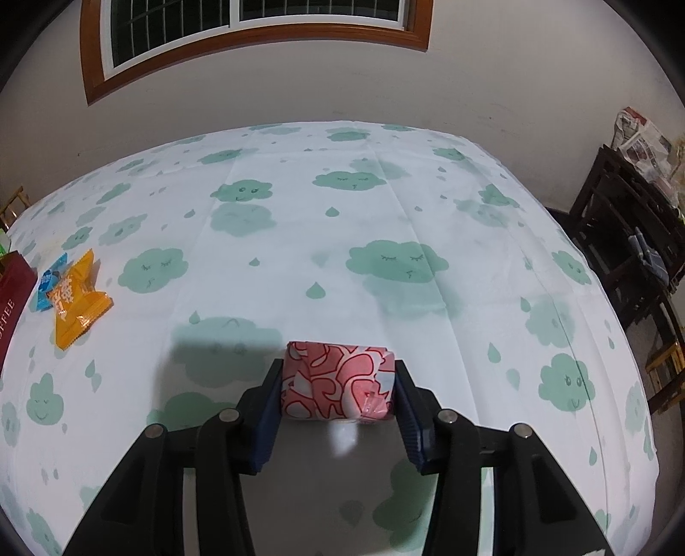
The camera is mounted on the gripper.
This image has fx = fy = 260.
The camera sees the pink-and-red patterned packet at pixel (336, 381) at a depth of 10.0cm.
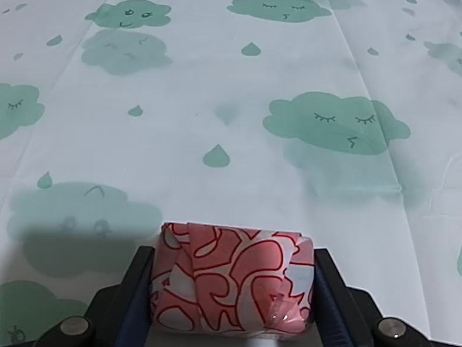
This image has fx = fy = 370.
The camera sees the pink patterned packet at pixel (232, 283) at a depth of 10.0cm.
